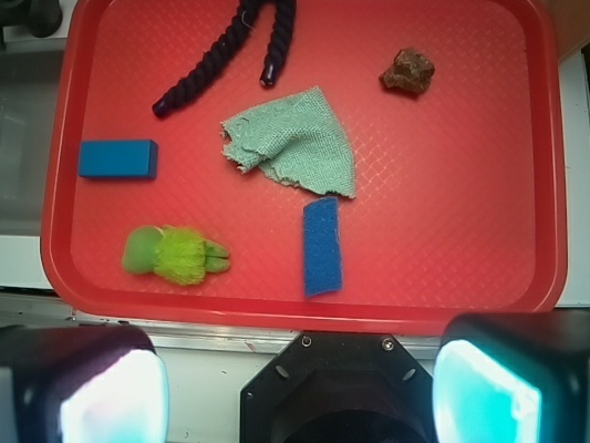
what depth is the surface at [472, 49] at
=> 11.9 inches.
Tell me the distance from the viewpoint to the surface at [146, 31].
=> Looks like 12.2 inches.
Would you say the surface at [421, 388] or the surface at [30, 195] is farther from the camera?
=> That would be the surface at [30, 195].
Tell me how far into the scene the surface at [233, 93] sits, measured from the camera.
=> Estimated at 11.9 inches.
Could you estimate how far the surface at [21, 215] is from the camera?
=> Somewhere near 11.8 inches.
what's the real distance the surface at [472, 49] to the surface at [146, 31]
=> Straight line: 11.2 inches.
